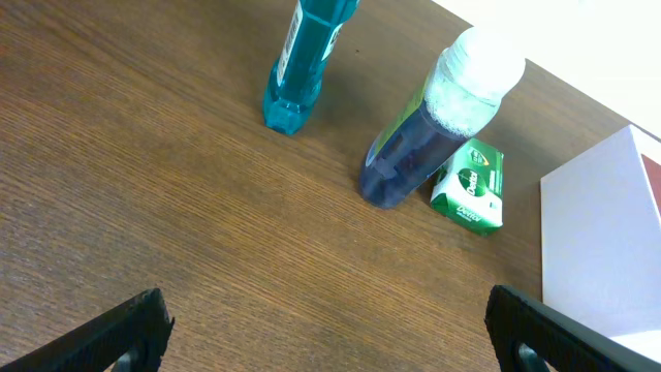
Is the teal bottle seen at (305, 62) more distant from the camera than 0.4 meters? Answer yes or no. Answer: no
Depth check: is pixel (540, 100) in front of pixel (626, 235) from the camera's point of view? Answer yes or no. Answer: no
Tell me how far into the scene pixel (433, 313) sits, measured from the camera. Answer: around 0.230 meters
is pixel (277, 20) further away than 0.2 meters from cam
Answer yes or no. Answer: yes
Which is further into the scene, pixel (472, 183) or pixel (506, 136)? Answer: pixel (506, 136)
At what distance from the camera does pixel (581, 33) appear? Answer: around 0.494 meters
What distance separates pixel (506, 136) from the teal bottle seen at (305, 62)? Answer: around 0.281 meters
